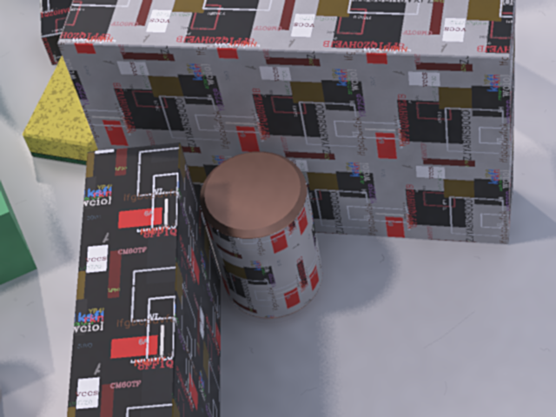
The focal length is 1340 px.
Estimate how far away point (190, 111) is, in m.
0.926
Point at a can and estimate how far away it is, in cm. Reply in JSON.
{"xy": [262, 234], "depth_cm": 89.5}
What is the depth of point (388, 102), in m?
0.884
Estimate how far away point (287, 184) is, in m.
0.913
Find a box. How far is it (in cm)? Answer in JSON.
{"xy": [318, 100], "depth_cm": 89.4}
